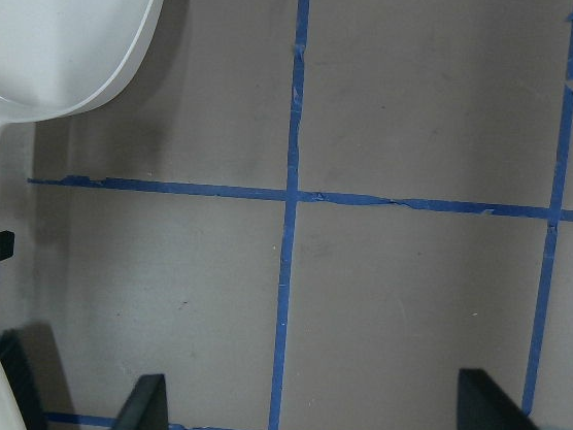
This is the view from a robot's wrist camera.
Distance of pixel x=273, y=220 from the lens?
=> 44.6 centimeters
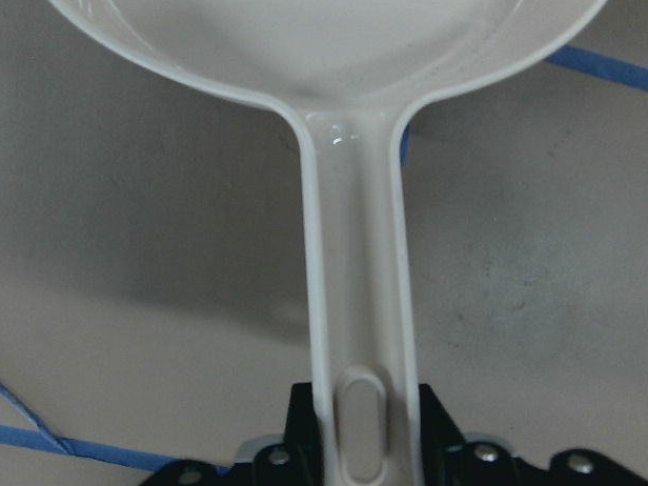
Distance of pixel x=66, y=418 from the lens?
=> 23.6 centimeters
